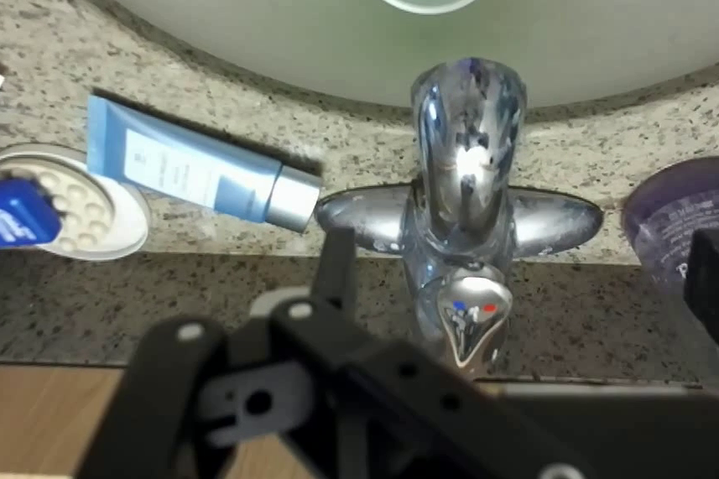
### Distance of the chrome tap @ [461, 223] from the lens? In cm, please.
Depth: 24.0cm.

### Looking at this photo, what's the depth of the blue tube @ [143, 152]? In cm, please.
Maybe 30.8cm.

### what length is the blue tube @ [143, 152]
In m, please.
About 0.119m.

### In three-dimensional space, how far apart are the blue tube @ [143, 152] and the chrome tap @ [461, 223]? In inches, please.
approx 6.7in

